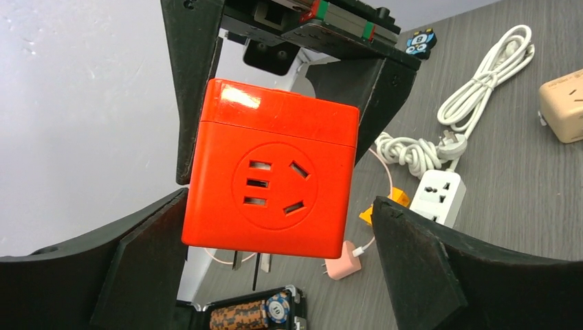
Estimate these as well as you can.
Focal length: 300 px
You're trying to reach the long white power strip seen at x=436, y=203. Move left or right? right
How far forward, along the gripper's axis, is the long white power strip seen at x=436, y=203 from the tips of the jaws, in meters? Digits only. 0.127
